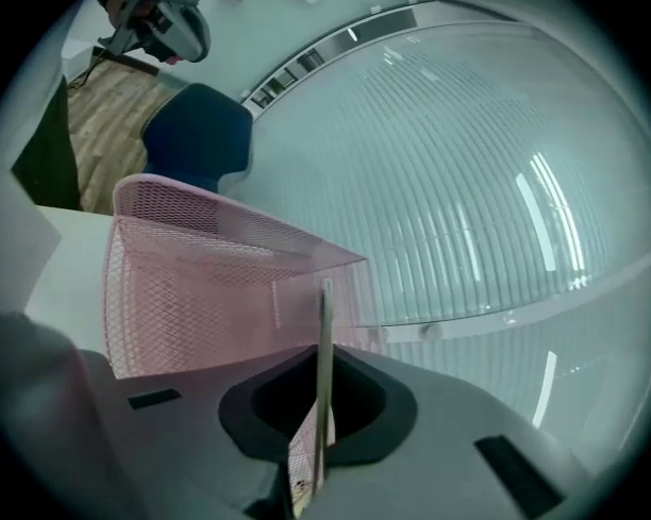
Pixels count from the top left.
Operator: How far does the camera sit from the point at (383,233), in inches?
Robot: 12.8 in
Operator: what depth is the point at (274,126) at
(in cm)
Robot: 60.5 cm
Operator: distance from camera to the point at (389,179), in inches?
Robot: 12.8 in
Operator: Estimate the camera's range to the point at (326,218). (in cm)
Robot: 40.7 cm
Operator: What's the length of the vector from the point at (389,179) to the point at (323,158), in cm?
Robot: 21.9 cm
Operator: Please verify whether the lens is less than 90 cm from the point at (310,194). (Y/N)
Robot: Y
